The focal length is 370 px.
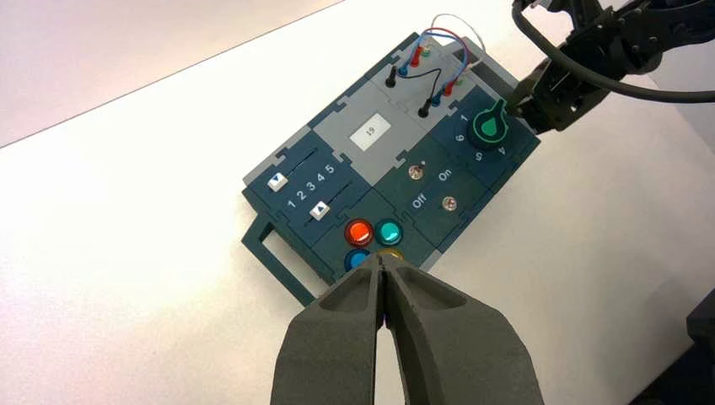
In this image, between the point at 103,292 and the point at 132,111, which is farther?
the point at 132,111

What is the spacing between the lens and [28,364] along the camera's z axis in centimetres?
42.0

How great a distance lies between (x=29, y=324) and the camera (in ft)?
1.41

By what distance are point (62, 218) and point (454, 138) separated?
502 mm

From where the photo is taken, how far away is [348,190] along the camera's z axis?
411mm

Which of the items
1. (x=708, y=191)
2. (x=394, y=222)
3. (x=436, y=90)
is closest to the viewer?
(x=394, y=222)

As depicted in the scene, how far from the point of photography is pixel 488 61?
0.47 m

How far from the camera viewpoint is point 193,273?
0.46 m

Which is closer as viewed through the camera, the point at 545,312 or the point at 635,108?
the point at 545,312

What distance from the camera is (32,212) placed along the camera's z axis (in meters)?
0.46

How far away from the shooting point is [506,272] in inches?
19.60

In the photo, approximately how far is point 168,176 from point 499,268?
0.46 m

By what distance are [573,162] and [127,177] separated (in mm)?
634

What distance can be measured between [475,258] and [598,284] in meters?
0.18

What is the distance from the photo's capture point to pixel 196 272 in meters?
0.46

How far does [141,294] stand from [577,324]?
1.871 feet

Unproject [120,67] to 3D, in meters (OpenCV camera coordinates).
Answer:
(-0.320, -0.184, 0.491)

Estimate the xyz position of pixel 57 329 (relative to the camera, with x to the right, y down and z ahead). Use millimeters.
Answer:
(-356, 151, 431)

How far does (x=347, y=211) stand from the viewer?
405 mm

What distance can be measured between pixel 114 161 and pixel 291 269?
0.910 ft

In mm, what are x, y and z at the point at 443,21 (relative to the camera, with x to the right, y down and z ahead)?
(139, -291, 581)

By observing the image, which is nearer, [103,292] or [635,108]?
[103,292]

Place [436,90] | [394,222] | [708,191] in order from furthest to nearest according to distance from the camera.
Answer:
1. [708,191]
2. [436,90]
3. [394,222]
